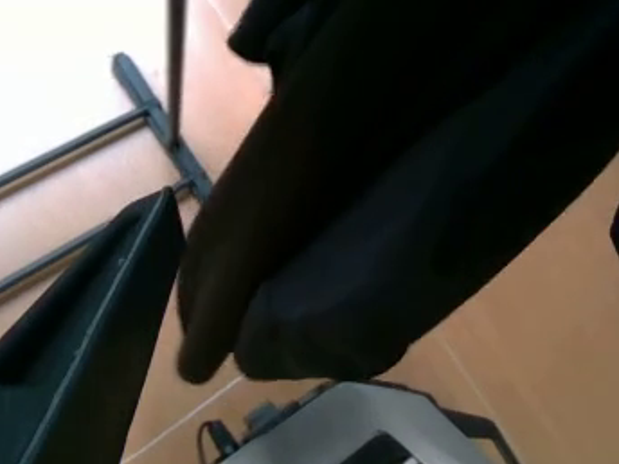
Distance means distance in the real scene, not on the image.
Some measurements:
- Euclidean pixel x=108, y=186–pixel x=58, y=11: 0.358 metres
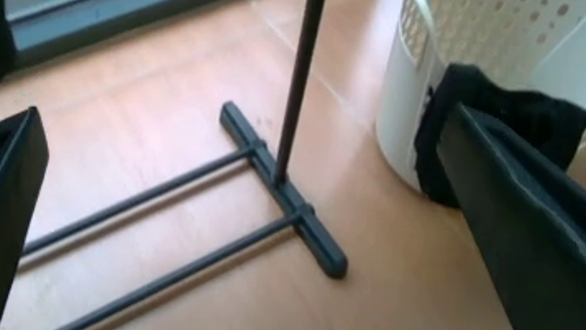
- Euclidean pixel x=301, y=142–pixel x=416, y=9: 0.368 metres
